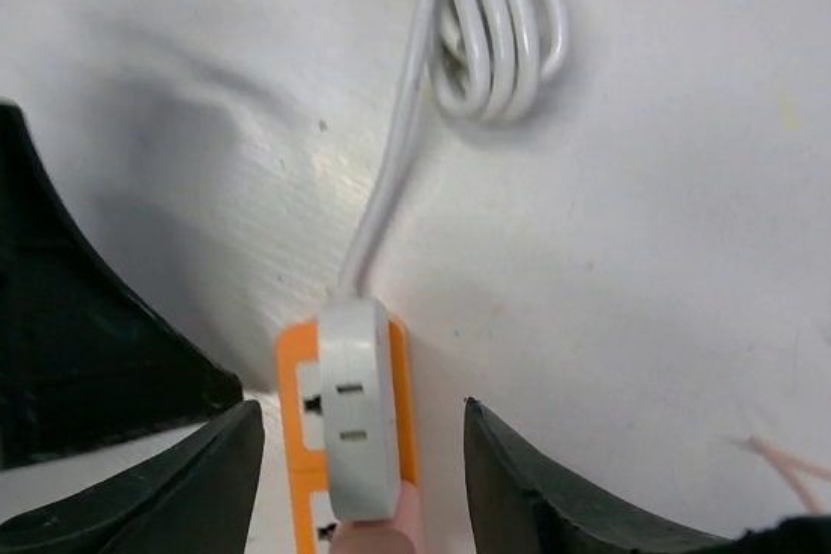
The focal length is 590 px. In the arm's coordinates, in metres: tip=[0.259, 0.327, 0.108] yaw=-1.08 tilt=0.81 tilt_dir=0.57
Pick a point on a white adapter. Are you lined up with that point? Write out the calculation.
White adapter: at (354, 324)
Spot straight below the gripper: (366, 406)
Error right in the picture ≈ -0.003 m
Error up in the picture ≈ 0.023 m
Picture right, in the arm's axes = (cos(yaw), sin(yaw)) = (cos(-1.08), sin(-1.08)) = (0.471, -0.882)
Picture up, in the arm's axes = (-sin(yaw), cos(yaw)) = (0.882, 0.471)
Move = error right × picture right + error up × picture up = -0.003 × (0.471, -0.882) + 0.023 × (0.882, 0.471) = (0.019, 0.013) m
Target = tip + move = (0.259, 0.327) + (0.019, 0.013) = (0.278, 0.340) m
Distance to move = √(0.019² + 0.013²) = 0.023 m
Lined up (within 0.02 m)? 0.023 ≥ 0.02, so no
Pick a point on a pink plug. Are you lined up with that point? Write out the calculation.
Pink plug: at (371, 553)
Spot straight below the gripper: (366, 406)
Error right in the picture ≈ 0.001 m
Error up in the picture ≈ -0.046 m
Picture right, in the arm's axes = (cos(yaw), sin(yaw)) = (cos(-1.08), sin(-1.08)) = (0.471, -0.882)
Picture up, in the arm's axes = (-sin(yaw), cos(yaw)) = (0.882, 0.471)
Move = error right × picture right + error up × picture up = 0.001 × (0.471, -0.882) + (-0.046) × (0.882, 0.471) = (-0.040, -0.023) m
Target = tip + move = (0.259, 0.327) + (-0.040, -0.023) = (0.219, 0.304) m
Distance to move = √((-0.040)² + (-0.023)²) = 0.046 m
Lined up (within 0.02 m)? 0.046 ≥ 0.02, so no
